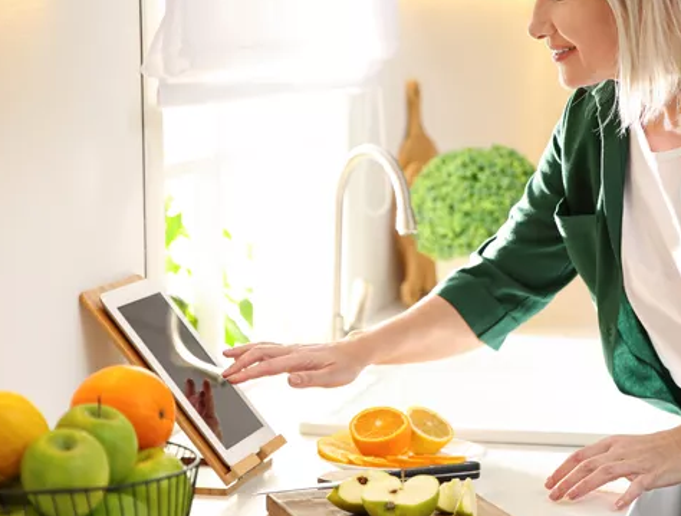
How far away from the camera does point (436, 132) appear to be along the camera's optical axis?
322 centimetres

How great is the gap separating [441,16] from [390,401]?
1.22 meters

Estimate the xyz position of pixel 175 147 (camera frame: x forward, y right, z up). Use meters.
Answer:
(2.32, -0.27, 0.18)

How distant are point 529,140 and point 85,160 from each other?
2128mm

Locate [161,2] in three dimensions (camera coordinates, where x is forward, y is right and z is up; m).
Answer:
(1.89, -0.23, 0.34)

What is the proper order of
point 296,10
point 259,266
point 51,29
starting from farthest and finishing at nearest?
point 259,266 > point 296,10 > point 51,29

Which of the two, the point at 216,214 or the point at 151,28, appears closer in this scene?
the point at 151,28

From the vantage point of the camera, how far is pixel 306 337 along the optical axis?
2.69m

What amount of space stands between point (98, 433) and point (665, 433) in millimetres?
601

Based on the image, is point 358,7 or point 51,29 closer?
point 51,29

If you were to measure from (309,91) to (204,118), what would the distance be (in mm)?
198

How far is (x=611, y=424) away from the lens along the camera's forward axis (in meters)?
2.05

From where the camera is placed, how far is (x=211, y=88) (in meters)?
1.95

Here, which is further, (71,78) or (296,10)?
(296,10)

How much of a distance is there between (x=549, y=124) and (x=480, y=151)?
873 mm

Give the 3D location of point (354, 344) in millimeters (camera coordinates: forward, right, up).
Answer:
(1791, 17, -108)

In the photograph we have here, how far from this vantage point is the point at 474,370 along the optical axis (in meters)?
2.57

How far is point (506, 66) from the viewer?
353 cm

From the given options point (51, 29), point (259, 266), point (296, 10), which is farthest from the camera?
point (259, 266)

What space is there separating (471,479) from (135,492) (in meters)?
0.58

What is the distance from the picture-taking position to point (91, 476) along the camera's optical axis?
3.82 feet

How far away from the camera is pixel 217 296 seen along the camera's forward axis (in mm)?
2325

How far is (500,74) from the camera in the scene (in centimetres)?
351
